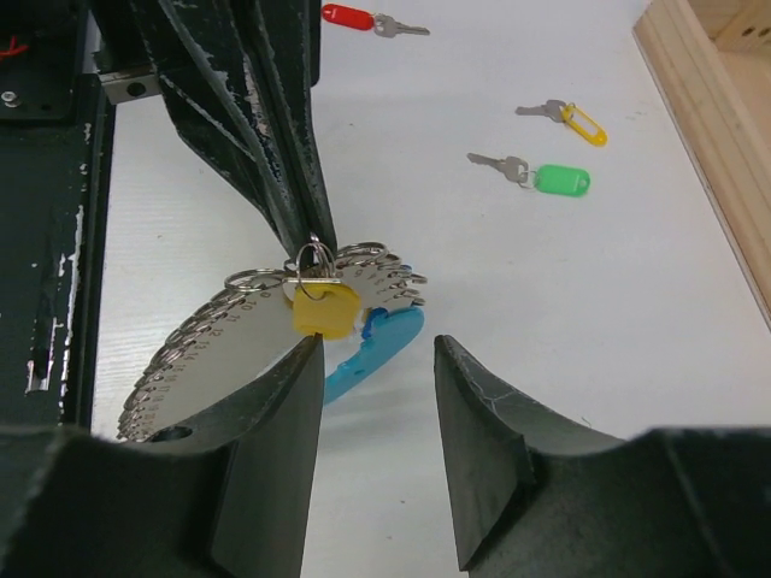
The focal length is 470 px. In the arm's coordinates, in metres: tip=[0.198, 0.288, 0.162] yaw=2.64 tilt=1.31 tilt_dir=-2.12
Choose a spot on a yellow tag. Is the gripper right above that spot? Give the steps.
Yellow tag: at (325, 307)
Going straight down, the gripper lands at: (332, 416)
Error right in the image: about -0.017 m
Error up in the image: about 0.012 m
Image right, in the arm's axes = (cos(yaw), sin(yaw)) = (cos(2.64), sin(2.64)) = (-0.877, 0.481)
Image up, in the arm's axes = (-sin(yaw), cos(yaw)) = (-0.481, -0.877)
Move = error right * image right + error up * image up = -0.017 * (-0.877, 0.481) + 0.012 * (-0.481, -0.877) = (0.009, -0.019) m
Goal = tip + move = (0.198, 0.288) + (0.009, -0.019) = (0.207, 0.269) m
Distance to move = sqrt(0.009^2 + (-0.019)^2) = 0.021 m
Lined up (within 0.02 m)? 0.021 >= 0.02, so no
